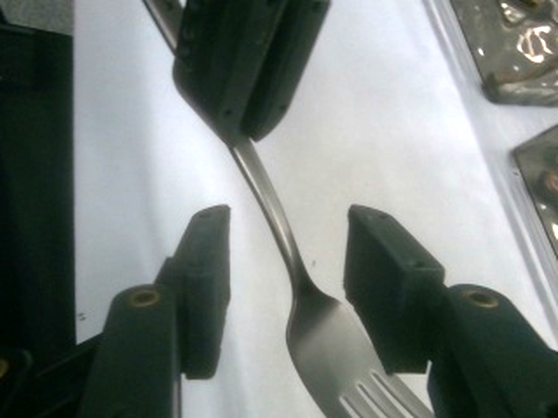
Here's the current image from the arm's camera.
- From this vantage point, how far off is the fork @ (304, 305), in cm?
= 8.7
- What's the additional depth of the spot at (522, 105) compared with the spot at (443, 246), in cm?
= 6.8
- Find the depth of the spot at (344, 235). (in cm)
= 19.4
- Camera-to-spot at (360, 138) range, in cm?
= 22.1
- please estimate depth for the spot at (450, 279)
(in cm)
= 20.8
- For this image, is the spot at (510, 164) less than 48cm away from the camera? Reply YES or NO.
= YES
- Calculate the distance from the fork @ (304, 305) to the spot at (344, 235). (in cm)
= 11.1
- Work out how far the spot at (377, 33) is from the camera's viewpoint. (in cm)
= 25.9
